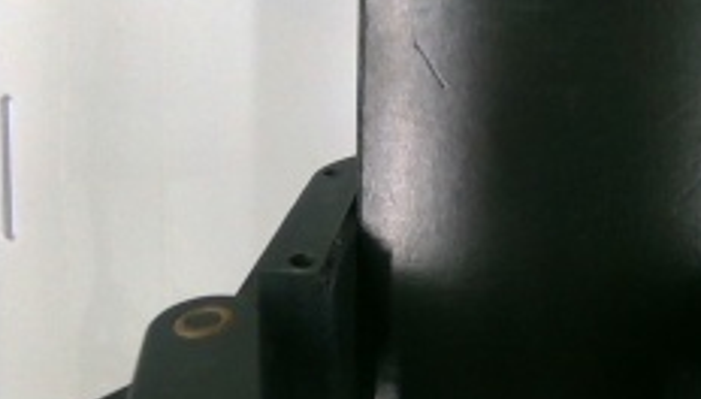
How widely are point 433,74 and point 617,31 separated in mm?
23

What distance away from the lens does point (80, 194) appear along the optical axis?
171mm

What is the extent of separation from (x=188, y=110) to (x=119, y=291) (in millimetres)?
48

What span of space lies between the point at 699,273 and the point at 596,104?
0.080 ft

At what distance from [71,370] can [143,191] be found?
4.9cm

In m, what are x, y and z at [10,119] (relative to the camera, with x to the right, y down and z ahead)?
(-0.081, -0.020, 0.174)

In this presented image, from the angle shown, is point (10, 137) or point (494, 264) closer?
point (494, 264)

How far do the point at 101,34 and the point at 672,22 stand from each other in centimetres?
13.5

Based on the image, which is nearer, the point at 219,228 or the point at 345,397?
the point at 345,397

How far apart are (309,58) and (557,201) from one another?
0.287 ft

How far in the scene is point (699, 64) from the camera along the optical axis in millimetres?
71

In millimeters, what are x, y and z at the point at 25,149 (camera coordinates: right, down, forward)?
(-78, -13, 174)

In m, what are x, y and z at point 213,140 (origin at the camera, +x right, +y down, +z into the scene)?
(-0.031, -0.014, 0.160)

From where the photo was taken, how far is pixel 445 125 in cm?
7.9

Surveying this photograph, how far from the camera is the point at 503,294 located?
7.9 centimetres

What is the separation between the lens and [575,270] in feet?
0.252

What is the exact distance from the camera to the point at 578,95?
0.074 metres

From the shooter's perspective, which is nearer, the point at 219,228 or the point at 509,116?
the point at 509,116

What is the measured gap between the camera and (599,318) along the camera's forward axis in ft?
0.252

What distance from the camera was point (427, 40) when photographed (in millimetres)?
78

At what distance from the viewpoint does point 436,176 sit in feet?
0.262
